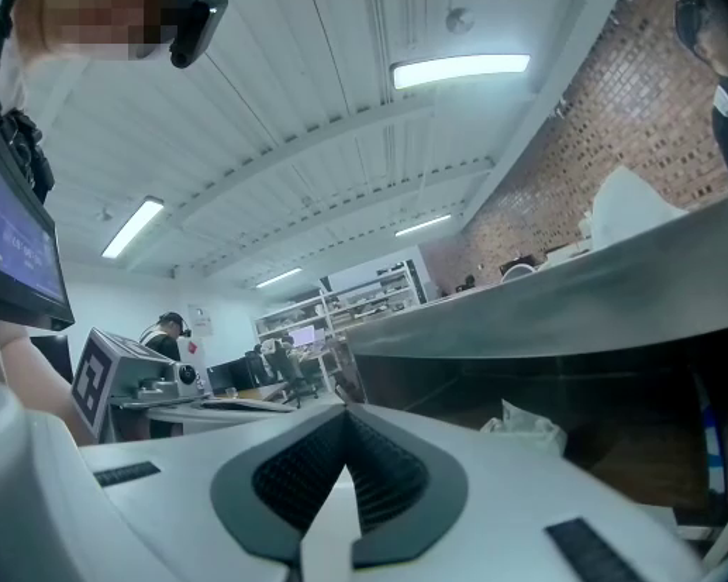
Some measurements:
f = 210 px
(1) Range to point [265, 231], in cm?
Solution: Roughly 293.8 cm.
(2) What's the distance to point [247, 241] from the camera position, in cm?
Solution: The camera is 300.6 cm from point [247, 241].
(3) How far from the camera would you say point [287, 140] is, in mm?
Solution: Close to 1609 mm.
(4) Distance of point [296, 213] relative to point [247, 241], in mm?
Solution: ~965 mm
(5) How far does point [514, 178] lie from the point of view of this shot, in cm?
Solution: Roughly 225.2 cm from the viewpoint.
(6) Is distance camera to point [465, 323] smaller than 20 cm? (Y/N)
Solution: N.
